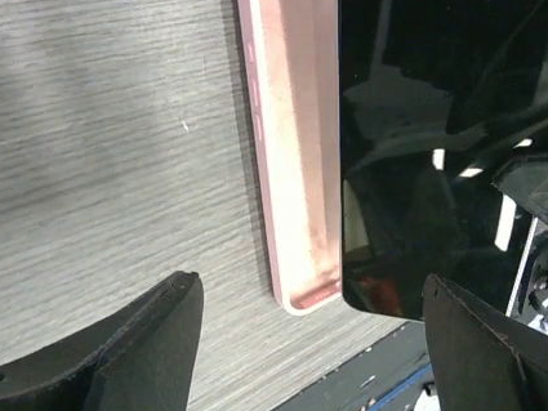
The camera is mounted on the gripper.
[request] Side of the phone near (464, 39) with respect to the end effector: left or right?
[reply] right
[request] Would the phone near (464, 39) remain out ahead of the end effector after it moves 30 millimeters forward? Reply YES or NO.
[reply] YES
